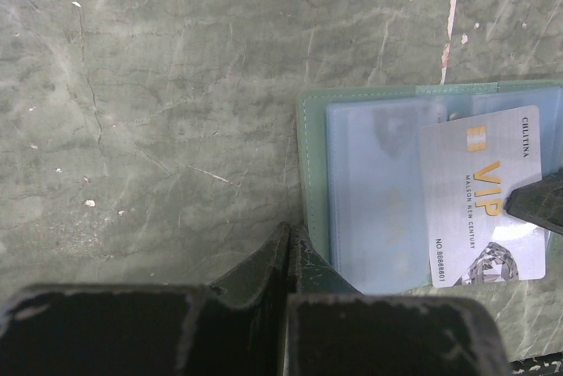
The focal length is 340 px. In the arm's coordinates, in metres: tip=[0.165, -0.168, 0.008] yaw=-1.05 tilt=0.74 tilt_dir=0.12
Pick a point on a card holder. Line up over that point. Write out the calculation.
Card holder: pixel (370, 205)
Where the gripper would land: (289, 226)
Gap right in the image ≈ 0.035 m
Gap up in the image ≈ 0.010 m
Image right, in the arm's axes = (cos(yaw), sin(yaw)) = (cos(-1.05), sin(-1.05)) = (0.498, -0.867)
Image up, in the arm's axes = (-sin(yaw), cos(yaw)) = (0.867, 0.498)
Move = gap right × image right + gap up × image up = 0.035 × (0.498, -0.867) + 0.010 × (0.867, 0.498) = (0.026, -0.025) m
Goal = tip + move = (0.165, -0.168) + (0.026, -0.025) = (0.191, -0.193) m
Distance to move = √(0.026² + (-0.025)²) = 0.036 m
Lined up before the move (within 0.02 m)? 0.036 ≥ 0.02, so no
